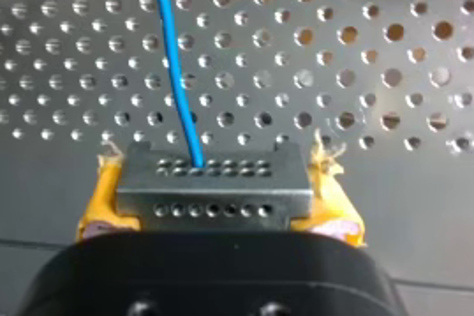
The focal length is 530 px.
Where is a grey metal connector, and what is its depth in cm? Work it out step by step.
Position in the image: (208, 193)
Edge pixels: (118, 186), (309, 186)
Size in pixels = 309 - 118 = 191 px
True size: about 4.2 cm
Depth = focal length * true size / size in pixels = 530 * 4.2 / 191 = 11.7 cm
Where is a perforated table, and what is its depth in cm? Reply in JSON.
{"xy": [413, 34], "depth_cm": 25.7}
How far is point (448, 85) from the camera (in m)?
0.256
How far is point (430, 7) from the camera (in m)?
0.251
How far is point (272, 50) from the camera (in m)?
0.280
